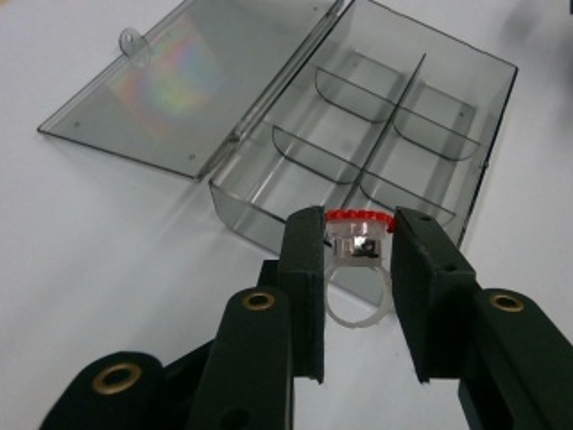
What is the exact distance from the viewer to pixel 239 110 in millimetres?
269

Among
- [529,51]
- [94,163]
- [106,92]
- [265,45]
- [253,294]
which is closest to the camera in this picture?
[253,294]

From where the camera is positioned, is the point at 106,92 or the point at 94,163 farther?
the point at 106,92

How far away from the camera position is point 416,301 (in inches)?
3.24

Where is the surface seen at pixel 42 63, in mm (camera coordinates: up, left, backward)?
(102, 163, -276)

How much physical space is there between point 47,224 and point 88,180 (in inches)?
1.30

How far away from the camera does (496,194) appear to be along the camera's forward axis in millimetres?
255

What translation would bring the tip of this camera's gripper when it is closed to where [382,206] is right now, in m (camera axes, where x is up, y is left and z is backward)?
(0.013, -0.040, -0.131)

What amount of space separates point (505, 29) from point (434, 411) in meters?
0.329

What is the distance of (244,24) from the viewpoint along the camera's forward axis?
307 millimetres

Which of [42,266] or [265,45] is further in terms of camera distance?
[265,45]

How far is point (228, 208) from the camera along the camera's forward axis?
0.667 feet

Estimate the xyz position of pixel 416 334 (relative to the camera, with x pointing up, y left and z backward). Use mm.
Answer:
(-26, -28, -82)

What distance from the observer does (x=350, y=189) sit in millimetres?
243

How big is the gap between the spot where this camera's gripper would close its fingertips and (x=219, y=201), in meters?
0.104

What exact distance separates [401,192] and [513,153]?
112mm

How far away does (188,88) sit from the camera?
274mm

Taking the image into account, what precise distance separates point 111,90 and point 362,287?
0.207 metres

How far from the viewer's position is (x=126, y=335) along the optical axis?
202mm

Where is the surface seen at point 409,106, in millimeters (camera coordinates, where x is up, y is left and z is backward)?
(81, -92, -281)

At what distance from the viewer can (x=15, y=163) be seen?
0.791ft

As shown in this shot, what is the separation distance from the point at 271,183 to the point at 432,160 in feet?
0.370

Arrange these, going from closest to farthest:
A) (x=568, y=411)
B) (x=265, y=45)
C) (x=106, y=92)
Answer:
(x=568, y=411) < (x=106, y=92) < (x=265, y=45)

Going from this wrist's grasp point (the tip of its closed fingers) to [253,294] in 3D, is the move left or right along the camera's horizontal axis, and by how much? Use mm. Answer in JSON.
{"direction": "left", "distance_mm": 27}

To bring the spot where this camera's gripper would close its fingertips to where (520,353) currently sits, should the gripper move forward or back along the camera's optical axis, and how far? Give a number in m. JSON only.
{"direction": "back", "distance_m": 0.058}

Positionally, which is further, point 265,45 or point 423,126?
point 265,45

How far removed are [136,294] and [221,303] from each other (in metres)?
0.043
